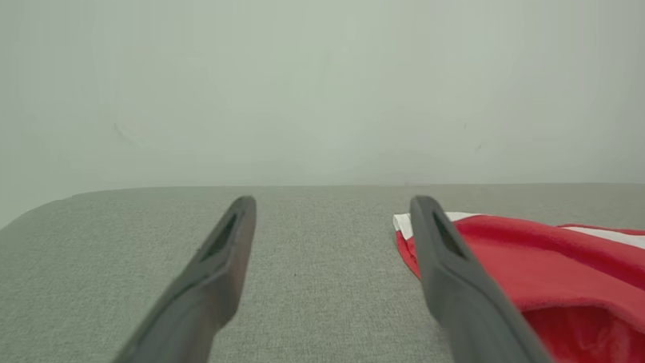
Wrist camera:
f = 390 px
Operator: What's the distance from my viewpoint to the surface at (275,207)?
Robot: 15.7 inches
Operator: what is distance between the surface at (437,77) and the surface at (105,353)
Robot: 19.1 inches
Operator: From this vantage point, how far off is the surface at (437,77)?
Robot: 21.1 inches
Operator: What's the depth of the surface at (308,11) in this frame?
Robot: 19.6 inches
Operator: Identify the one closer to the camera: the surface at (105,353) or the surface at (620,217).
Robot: The surface at (105,353)
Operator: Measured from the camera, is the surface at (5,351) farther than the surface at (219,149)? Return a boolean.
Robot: False
